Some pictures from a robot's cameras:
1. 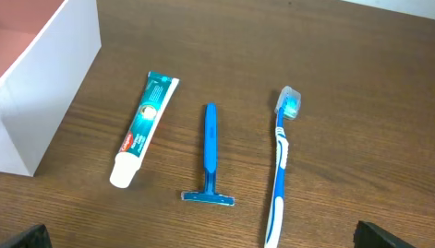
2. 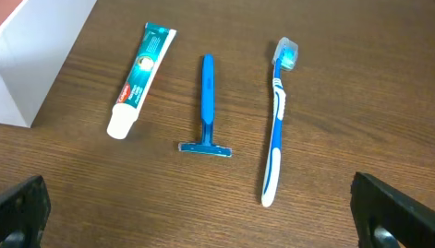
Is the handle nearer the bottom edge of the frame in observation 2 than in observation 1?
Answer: No.
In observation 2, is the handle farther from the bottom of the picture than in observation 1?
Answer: Yes.
